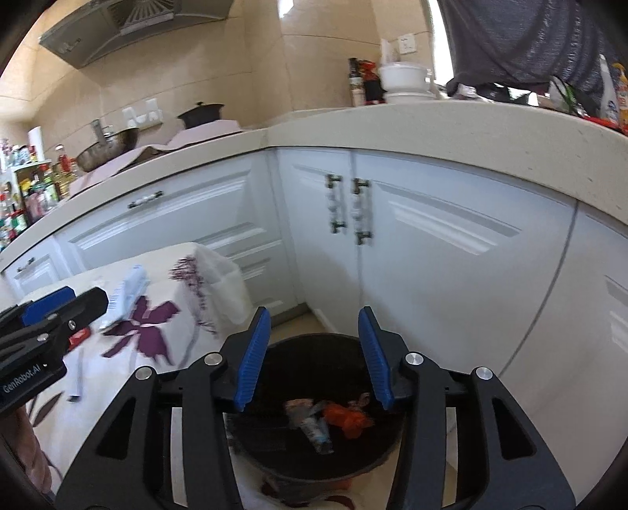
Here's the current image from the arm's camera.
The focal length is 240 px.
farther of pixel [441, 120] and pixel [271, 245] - Pixel [271, 245]
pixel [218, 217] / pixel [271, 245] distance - 8.4 in
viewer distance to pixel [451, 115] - 6.7 in
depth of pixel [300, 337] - 16.1 in
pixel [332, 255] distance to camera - 23.3 in
